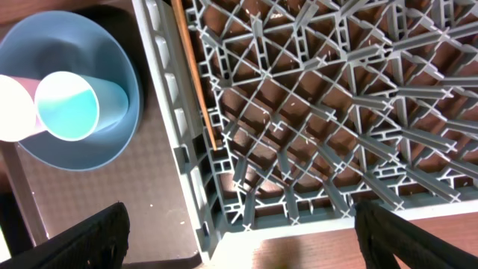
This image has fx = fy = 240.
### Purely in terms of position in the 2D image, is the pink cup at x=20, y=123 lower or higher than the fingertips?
higher

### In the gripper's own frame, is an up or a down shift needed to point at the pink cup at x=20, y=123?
down

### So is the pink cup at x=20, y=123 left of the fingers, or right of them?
left

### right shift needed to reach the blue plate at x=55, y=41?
no

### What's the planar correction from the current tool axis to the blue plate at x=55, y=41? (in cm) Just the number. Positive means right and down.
[-25.3, -4.9]

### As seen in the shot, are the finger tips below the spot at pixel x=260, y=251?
no

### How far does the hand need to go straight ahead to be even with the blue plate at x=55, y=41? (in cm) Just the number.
28.2

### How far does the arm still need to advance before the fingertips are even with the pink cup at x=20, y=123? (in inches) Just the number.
7.4

